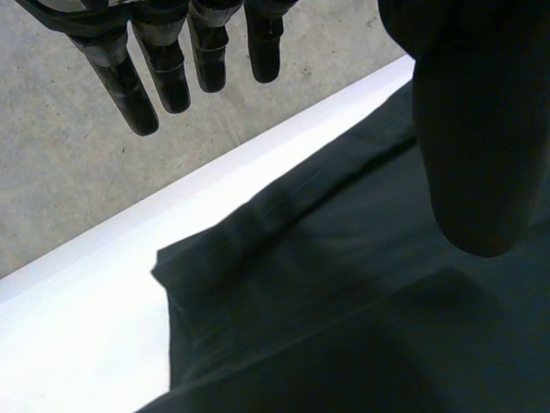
the spot at (77, 80) depth: 23.0 inches
Distance (the spot at (54, 117), the spot at (148, 155)): 6.5 inches
nearer of the spot at (380, 52) and the spot at (139, 151): the spot at (139, 151)
the spot at (135, 48)-the spot at (351, 19) closer to camera: the spot at (135, 48)
